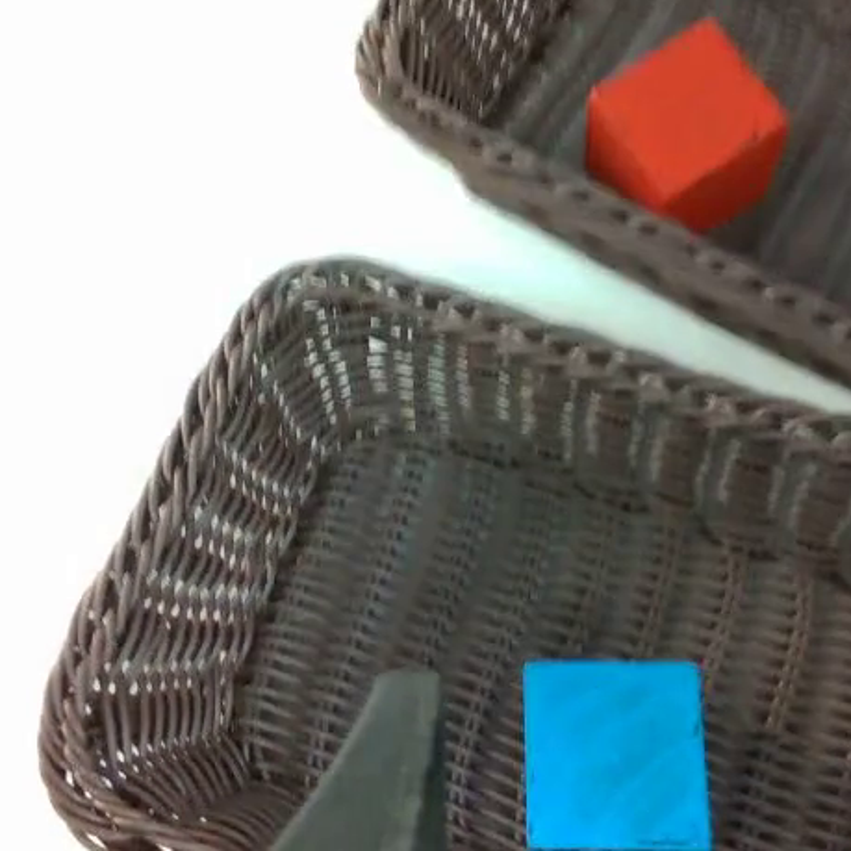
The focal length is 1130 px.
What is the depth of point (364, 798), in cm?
8.8
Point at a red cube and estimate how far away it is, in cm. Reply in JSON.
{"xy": [683, 125], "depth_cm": 38.0}
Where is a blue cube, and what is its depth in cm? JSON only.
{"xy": [614, 753], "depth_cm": 31.3}
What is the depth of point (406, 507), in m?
0.39
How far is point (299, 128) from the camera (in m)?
0.47
